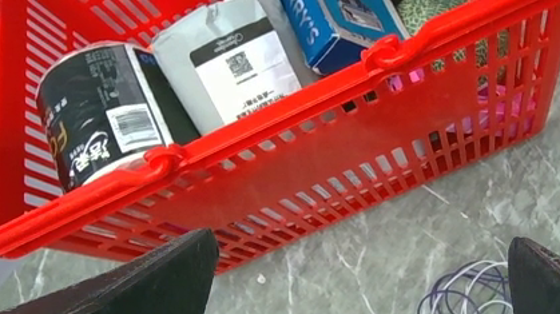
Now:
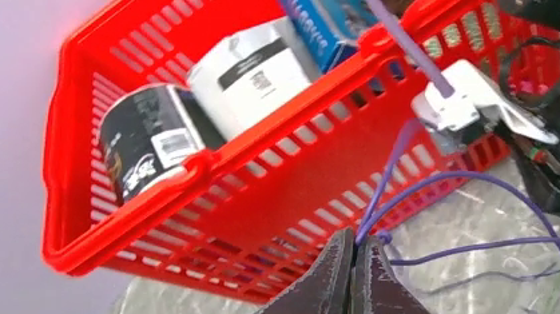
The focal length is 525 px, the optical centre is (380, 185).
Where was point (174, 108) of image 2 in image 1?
[134, 77]
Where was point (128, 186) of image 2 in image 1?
[76, 166]
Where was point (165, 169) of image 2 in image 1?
[121, 153]
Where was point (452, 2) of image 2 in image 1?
[470, 27]
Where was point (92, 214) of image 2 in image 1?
[26, 179]
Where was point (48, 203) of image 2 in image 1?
out of view
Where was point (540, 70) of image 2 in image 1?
[535, 91]
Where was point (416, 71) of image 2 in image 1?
[415, 85]
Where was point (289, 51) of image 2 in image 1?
[274, 34]
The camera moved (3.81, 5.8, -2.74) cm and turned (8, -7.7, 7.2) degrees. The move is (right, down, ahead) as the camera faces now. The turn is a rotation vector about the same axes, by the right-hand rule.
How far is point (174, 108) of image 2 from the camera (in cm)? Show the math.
In image 1: (134, 77)
Lens distortion: small
Without the rotation = (134, 77) rotated by (-8, 7.7, -7.2) degrees = (212, 180)
Disparity in y = 180 - 108 = 72 px
Pixels from centre = 180 - 185 = -5 px
Depth = (focal length * move down - pixels from centre * move ahead) / disparity = (525 * 5.8 - (-5) * (-2.74)) / 72 = (3045 - 13.7) / 72 = 3031.3 / 72 = 42.1 cm
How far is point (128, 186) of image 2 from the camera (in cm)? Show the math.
In image 1: (76, 166)
Lens distortion: small
Without the rotation = (76, 166) rotated by (-8, 7.7, -7.2) degrees = (166, 270)
Disparity in y = 270 - 186 = 84 px
Pixels from centre = 270 - 185 = 85 px
Depth = (focal length * move down - pixels from centre * move ahead) / disparity = (525 * 5.8 - 85 * (-2.74)) / 84 = (3045 - (-232.9)) / 84 = 3277.9 / 84 = 39.0 cm
